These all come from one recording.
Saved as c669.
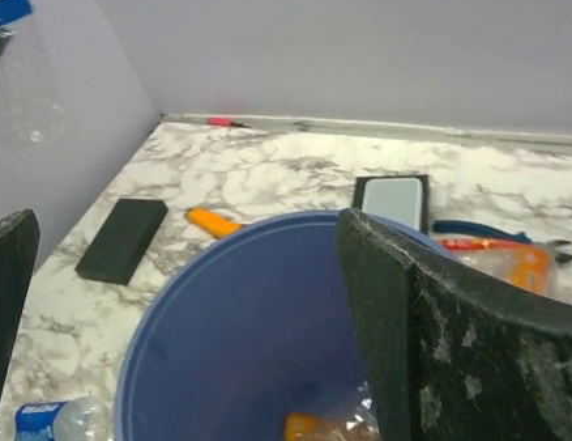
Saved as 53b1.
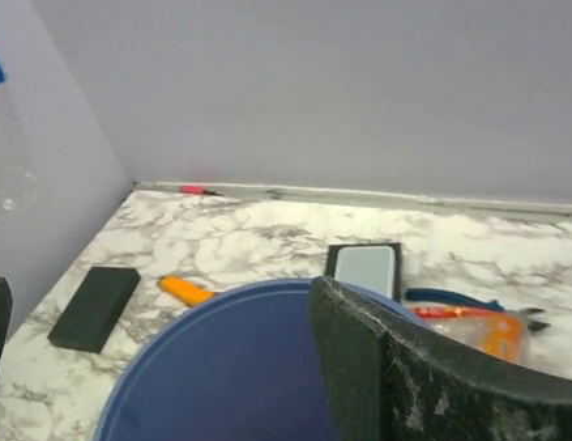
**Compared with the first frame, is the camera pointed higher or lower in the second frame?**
Higher

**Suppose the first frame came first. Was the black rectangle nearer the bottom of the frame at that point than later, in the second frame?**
No

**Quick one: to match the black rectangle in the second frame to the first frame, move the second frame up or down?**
Up

